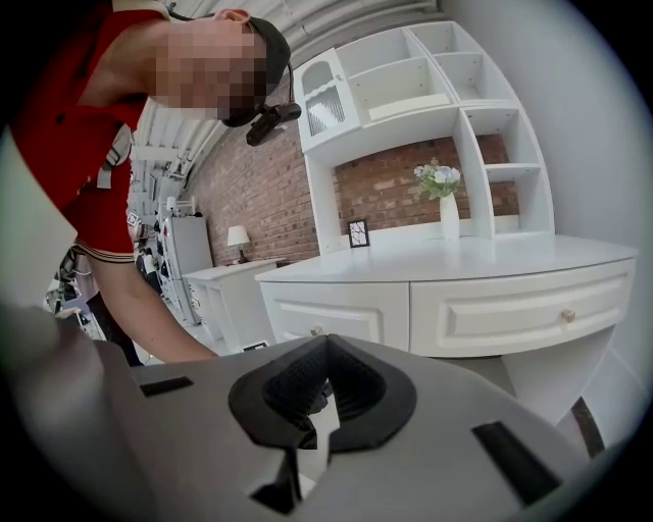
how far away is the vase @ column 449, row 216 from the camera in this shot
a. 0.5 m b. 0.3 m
a.
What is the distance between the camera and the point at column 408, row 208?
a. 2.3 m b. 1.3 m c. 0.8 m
c.
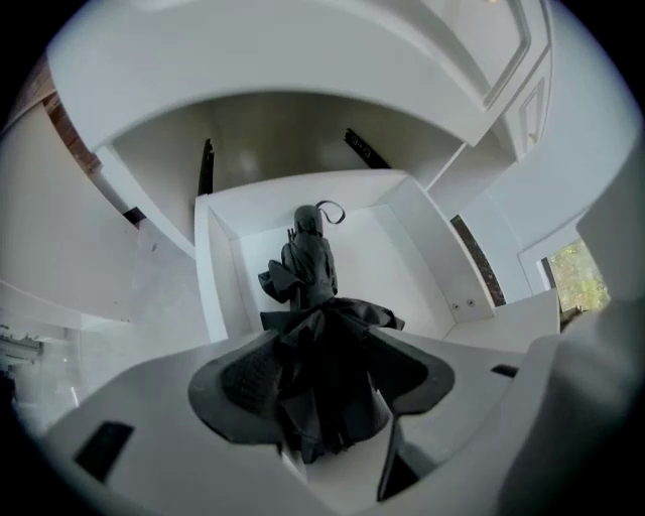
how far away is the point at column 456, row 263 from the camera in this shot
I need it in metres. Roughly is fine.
0.2 m
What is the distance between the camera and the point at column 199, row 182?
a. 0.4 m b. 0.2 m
b.
